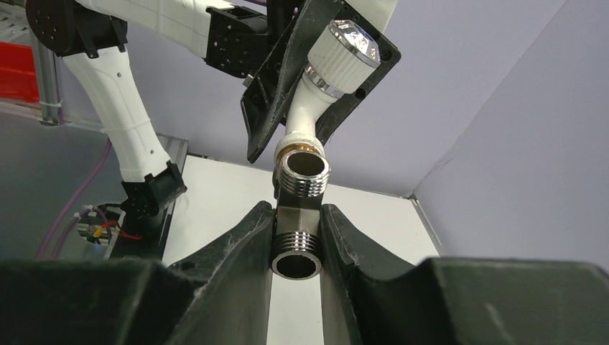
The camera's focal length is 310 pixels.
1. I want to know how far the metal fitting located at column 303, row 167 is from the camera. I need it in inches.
Approx. 5in
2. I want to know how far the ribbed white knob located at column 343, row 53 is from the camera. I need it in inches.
Approx. 7in
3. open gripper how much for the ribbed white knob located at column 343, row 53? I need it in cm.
Approx. 4cm
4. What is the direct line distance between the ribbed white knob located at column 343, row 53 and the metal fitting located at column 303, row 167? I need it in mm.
Approx. 76mm
